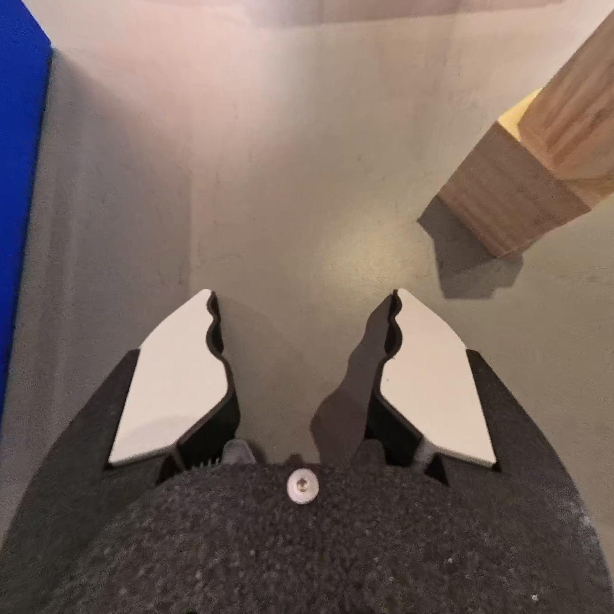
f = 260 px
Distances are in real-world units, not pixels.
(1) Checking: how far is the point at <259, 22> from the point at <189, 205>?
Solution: ~141 mm
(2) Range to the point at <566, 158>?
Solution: ~95 mm
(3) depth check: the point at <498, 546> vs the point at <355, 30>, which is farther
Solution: the point at <355, 30>
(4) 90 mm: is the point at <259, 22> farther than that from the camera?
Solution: yes
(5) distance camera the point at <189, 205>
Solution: ~152 mm
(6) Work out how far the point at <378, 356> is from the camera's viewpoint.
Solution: ~137 mm
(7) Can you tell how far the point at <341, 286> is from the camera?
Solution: ~144 mm
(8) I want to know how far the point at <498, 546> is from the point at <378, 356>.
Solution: ~96 mm
